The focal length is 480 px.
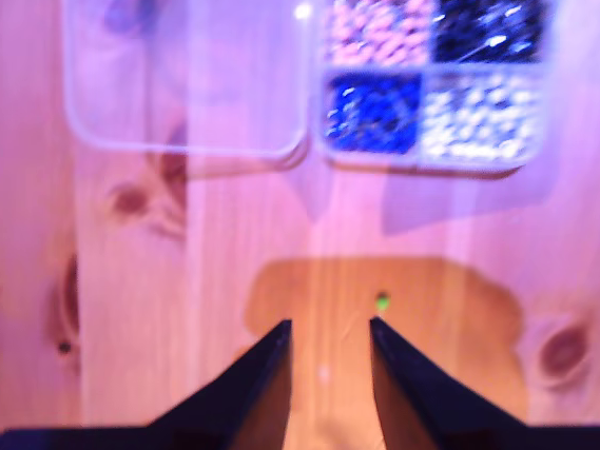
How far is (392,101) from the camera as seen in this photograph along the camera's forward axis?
143mm

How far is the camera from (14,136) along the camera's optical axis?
0.625 feet

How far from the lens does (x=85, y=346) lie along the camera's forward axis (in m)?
0.196

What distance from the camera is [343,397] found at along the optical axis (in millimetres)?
170

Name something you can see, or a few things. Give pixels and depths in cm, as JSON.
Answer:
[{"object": "green pin", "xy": [381, 301], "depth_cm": 16.1}]

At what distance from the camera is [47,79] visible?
18.3cm

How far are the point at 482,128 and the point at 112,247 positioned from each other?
0.139m

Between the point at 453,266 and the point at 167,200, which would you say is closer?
the point at 453,266

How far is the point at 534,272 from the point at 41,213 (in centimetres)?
18.2

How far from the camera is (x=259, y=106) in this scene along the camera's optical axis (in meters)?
0.163

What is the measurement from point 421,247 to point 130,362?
12.3 cm

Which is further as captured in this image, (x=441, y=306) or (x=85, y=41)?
(x=85, y=41)

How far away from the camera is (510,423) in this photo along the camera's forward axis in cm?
7.6

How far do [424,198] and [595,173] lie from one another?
1.94 inches

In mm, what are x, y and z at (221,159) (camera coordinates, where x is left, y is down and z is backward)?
(27, -23, -169)

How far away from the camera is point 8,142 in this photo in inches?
7.54

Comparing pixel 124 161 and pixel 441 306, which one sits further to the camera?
pixel 124 161

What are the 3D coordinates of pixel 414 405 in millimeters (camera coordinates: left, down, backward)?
(-21, 33, -87)
